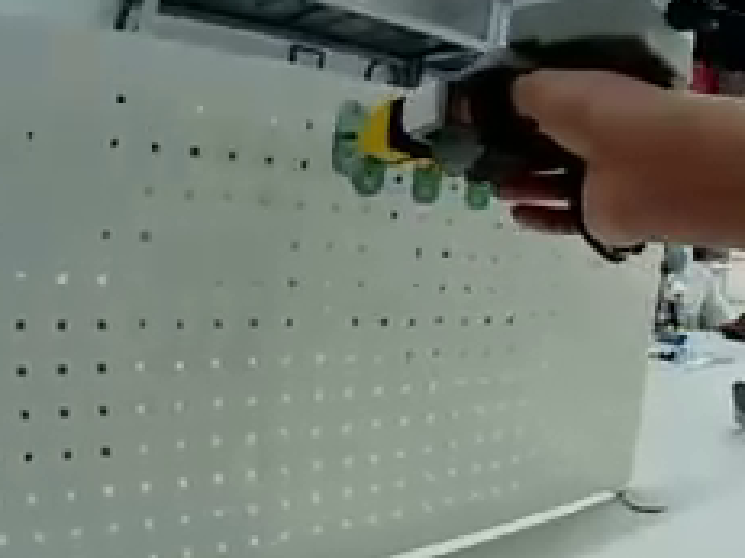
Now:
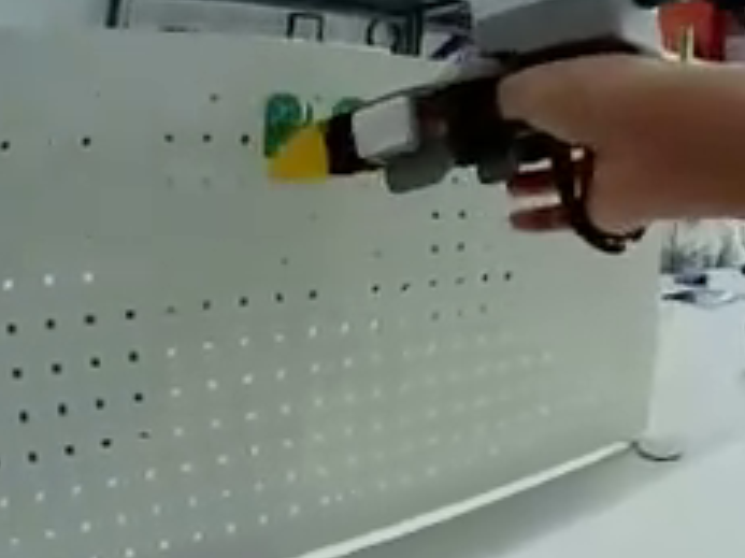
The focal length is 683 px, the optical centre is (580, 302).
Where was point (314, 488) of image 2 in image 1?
[307, 515]
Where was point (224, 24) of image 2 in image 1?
[226, 50]
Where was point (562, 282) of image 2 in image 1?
[554, 328]
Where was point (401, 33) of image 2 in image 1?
[400, 74]
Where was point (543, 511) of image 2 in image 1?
[530, 554]
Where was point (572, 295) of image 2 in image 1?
[563, 341]
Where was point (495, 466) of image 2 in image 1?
[484, 506]
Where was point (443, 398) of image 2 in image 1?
[439, 435]
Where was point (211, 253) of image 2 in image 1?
[226, 270]
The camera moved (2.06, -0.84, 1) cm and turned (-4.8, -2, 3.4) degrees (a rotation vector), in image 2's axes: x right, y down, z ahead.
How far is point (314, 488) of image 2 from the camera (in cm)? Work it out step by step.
Same point in image 1: (307, 515)
Lens distortion: too large to triangulate
Estimated depth ≈ 45.8 cm
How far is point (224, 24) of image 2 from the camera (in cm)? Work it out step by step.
Same point in image 1: (226, 50)
Lens distortion: too large to triangulate
Estimated depth ≈ 239.7 cm
